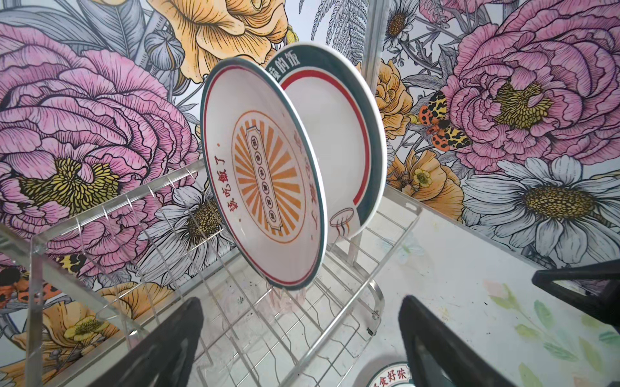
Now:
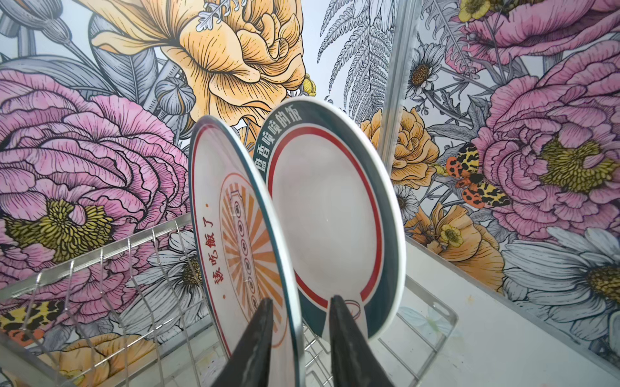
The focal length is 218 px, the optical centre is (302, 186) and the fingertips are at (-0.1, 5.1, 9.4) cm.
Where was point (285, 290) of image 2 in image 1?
[316, 182]
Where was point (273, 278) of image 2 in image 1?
[293, 189]
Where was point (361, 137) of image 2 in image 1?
[356, 74]
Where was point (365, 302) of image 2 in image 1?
[357, 205]
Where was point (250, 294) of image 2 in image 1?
[268, 210]
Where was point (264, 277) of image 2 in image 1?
[284, 191]
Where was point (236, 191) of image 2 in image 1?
[253, 126]
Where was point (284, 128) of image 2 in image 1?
[283, 73]
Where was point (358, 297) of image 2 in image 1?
[352, 204]
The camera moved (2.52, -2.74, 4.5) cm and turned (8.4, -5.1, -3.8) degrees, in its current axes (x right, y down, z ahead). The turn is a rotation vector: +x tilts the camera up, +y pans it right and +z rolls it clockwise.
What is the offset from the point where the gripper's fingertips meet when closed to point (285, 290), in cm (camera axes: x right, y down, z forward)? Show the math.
Match in image 1: (316, 182)
Lens distortion: small, but non-square pixels can throw off triangulation
Depth by eye ≈ 8.3 cm
Right of the camera ≈ -0.6 cm
Down from the camera ≈ 3.7 cm
From the fingertips = (right, down, depth) − fingertips = (-0.6, 3.7, 8.3) − (-0.1, 5.1, 9.4) = (-0.5, -1.4, -1.1) cm
Would the fingertips close on that exact spot? maybe
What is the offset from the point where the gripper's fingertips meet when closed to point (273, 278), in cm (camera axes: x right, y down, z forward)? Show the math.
Match in image 1: (293, 189)
Lens distortion: small, but non-square pixels can throw off triangulation
Depth by eye ≈ 13.7 cm
Right of the camera ≈ -1.8 cm
Down from the camera ≈ 5.5 cm
From the fingertips = (right, down, depth) − fingertips = (-1.8, 5.5, 13.7) − (-0.1, 5.1, 9.4) = (-1.7, 0.4, 4.3) cm
Would the fingertips close on that exact spot? no
